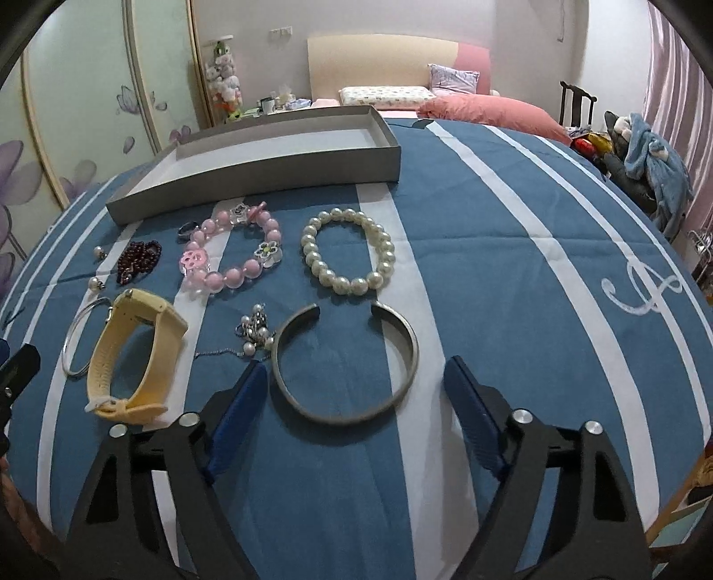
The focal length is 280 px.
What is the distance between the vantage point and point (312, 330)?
137mm

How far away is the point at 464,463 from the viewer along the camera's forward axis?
0.091m

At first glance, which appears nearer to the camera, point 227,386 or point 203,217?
point 227,386

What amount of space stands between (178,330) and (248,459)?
0.075 m

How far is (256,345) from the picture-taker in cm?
13.1

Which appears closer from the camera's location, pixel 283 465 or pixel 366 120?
pixel 283 465

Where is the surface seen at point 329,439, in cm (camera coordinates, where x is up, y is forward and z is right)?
(-6.2, 10.2, -1.1)

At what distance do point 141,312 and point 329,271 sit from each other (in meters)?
0.110

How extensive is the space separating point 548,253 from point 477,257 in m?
0.068

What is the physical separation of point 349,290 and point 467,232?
0.101 m

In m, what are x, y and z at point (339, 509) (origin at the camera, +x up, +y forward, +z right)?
(-0.085, 0.082, -0.006)

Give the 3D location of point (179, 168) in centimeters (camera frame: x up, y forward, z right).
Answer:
(17.8, 31.5, -25.9)

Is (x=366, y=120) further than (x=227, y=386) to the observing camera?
Yes

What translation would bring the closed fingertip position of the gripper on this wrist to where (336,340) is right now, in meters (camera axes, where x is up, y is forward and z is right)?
(0.012, 0.004, -0.011)

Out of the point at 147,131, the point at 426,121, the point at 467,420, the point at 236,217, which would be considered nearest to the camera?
the point at 467,420

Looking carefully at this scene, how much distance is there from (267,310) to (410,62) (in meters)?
2.288

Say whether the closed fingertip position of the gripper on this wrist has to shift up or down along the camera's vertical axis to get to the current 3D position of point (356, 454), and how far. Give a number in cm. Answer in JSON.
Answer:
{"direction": "down", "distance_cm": 3.0}

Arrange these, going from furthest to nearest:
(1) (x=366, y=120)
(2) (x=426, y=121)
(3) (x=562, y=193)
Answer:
(2) (x=426, y=121)
(1) (x=366, y=120)
(3) (x=562, y=193)

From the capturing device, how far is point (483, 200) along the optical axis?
0.216 metres

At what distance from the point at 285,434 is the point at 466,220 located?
0.187 metres

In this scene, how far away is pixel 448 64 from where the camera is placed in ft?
5.036

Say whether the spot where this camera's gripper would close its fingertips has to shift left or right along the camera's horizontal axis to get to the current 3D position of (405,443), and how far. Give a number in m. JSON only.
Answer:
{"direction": "right", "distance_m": 0.019}

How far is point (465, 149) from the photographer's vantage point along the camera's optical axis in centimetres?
30.4

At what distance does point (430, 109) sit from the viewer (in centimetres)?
112.1

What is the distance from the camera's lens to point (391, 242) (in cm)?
16.8

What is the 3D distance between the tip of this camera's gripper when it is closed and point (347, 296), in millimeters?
40

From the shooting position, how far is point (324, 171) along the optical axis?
0.721ft
